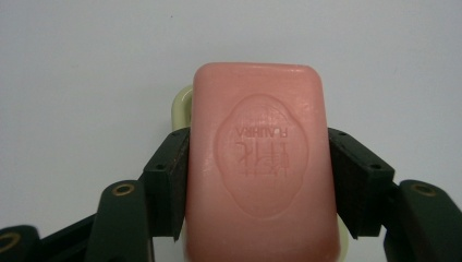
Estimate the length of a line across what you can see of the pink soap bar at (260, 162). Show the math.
True size ≈ 4.8 cm
Opposite edges: (190, 162), (329, 162)
Size in the image = 329 − 190 = 139 px
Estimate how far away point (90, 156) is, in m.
0.167
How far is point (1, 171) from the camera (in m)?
0.161
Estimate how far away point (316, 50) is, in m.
0.216
